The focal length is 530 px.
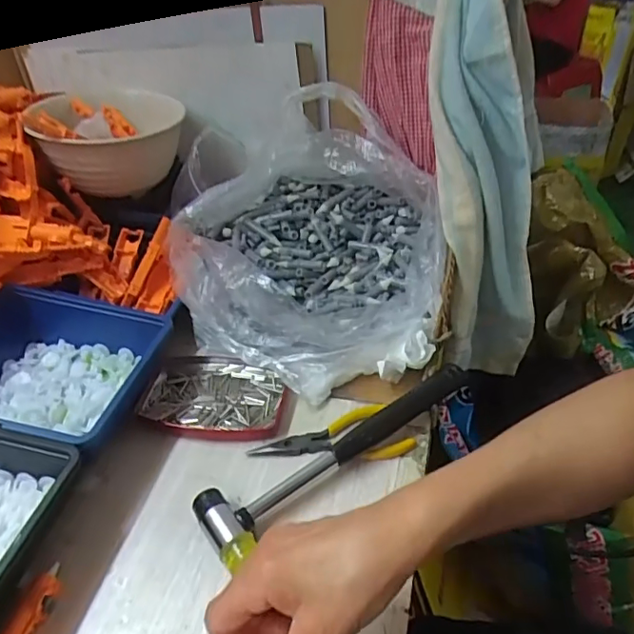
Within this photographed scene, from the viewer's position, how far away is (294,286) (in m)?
0.550

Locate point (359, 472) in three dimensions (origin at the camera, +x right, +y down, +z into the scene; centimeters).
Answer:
(3.2, 11.7, 40.1)

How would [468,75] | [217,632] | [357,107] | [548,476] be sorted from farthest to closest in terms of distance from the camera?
[357,107]
[468,75]
[548,476]
[217,632]

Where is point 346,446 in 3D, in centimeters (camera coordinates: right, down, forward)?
(2.1, 9.6, 39.3)

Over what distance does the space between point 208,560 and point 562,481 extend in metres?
0.228

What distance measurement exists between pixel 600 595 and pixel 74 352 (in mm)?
745

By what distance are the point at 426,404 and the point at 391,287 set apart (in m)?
0.129

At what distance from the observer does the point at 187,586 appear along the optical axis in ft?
1.126

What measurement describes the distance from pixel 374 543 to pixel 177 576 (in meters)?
0.162

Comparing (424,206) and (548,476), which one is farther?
(424,206)

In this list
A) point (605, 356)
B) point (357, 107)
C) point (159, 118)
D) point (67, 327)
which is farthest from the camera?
point (605, 356)

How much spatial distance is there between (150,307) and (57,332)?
8.7 centimetres

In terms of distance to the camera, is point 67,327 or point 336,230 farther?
point 336,230

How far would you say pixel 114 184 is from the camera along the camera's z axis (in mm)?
572

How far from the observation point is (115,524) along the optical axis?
1.249ft

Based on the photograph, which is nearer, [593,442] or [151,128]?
[593,442]

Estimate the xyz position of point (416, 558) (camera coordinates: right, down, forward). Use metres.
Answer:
(0.048, 0.117, 0.258)

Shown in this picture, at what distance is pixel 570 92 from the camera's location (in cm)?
179.8

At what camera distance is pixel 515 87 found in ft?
1.412

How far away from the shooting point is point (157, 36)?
26.77 inches

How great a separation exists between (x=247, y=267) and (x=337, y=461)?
18.2 centimetres

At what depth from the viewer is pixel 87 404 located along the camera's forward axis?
45.1 cm

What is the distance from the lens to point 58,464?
36.3cm
